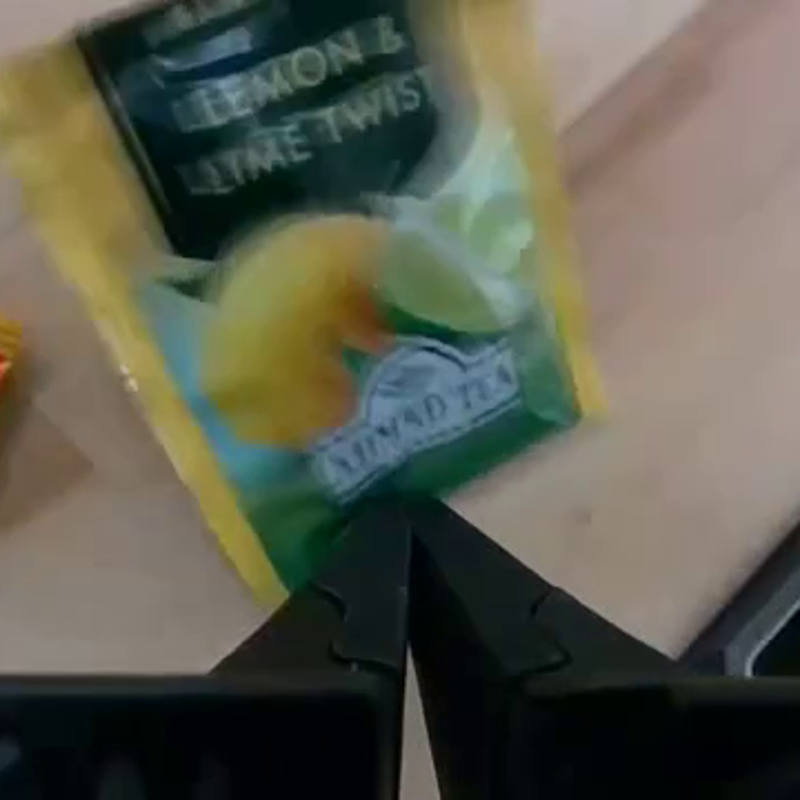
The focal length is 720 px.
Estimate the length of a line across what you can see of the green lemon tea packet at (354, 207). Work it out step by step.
Physical span ≈ 6.7 cm
Edge pixels: (113, 349), (543, 98)
Apparent span = √((543 - 113)² + (349 - 98)²) = 498 px
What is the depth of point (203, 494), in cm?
9.5
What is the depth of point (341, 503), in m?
0.100
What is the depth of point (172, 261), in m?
0.085
